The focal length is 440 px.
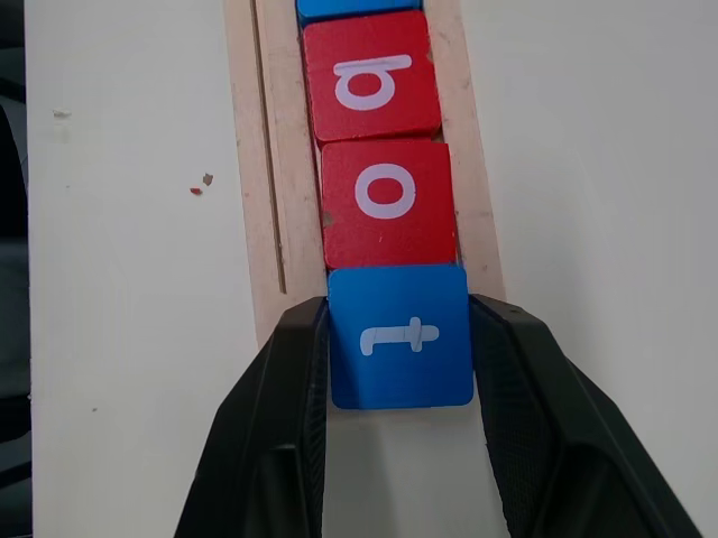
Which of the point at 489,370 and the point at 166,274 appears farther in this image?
the point at 166,274

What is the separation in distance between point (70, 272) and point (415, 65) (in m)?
0.11

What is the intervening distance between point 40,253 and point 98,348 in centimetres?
3.1

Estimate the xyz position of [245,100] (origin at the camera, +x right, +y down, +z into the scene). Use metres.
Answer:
(-0.029, -0.045, 0.119)

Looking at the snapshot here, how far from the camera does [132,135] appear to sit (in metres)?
0.12

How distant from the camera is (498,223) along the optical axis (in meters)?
0.12

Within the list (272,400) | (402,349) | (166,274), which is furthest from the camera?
(166,274)

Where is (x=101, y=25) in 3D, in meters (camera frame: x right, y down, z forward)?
(-0.073, -0.070, 0.126)

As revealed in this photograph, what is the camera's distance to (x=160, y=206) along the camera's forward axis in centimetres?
12.3

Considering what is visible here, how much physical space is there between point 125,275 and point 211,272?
2.5 centimetres

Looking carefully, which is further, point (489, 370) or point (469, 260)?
point (469, 260)

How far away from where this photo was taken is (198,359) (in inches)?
4.71

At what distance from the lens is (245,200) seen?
11.8 cm

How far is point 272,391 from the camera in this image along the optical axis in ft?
0.22

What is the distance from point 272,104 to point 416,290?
64 millimetres

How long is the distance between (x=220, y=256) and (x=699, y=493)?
145mm

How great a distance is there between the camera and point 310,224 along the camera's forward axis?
0.381 ft

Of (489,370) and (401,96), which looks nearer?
(489,370)

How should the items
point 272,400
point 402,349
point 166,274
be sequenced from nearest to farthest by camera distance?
point 272,400 → point 402,349 → point 166,274

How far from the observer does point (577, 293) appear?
121mm

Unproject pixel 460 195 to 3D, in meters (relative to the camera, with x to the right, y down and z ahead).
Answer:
(0.028, -0.019, 0.116)

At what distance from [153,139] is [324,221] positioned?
2.25 inches

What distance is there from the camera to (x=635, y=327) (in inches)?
4.79
